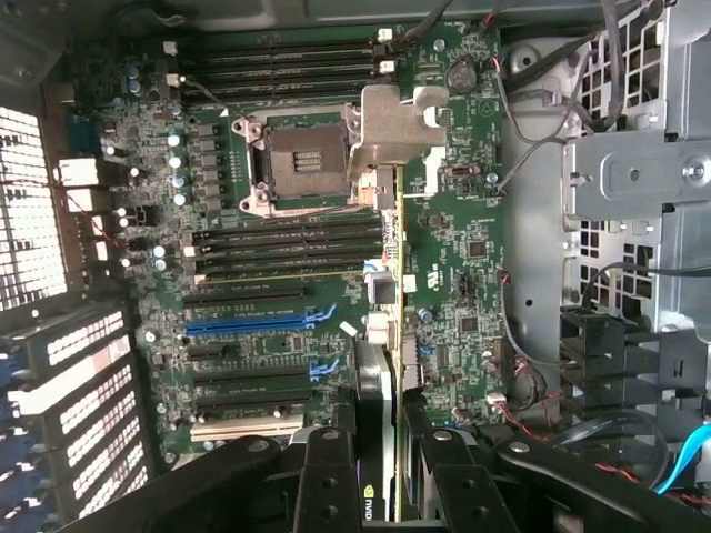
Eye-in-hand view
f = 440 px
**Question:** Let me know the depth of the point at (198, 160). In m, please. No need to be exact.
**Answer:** Roughly 0.31 m from the viewpoint.

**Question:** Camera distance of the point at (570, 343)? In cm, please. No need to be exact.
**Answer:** Close to 28 cm.

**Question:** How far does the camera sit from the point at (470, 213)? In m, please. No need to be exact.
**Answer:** That's 0.33 m.

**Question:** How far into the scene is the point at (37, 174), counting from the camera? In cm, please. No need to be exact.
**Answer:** Roughly 27 cm.

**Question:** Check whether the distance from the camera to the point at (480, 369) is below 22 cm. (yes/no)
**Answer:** No

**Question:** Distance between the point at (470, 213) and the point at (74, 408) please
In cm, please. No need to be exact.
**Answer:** About 29 cm, straight-line.

